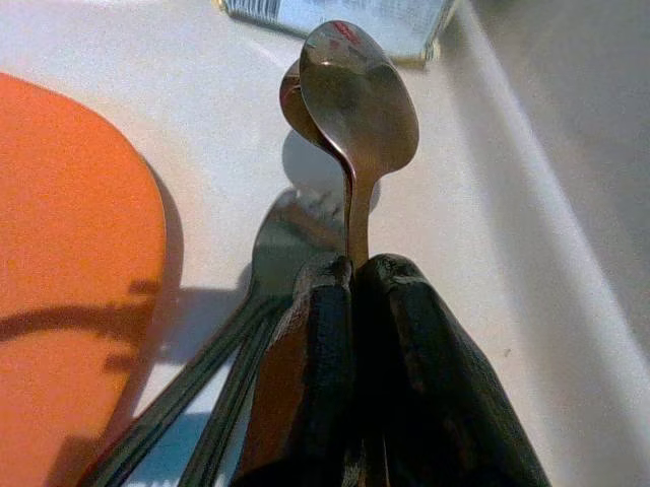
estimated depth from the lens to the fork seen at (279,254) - 13 cm
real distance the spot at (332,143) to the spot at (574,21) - 14 cm
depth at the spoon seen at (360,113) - 13 cm
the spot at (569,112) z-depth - 17 cm
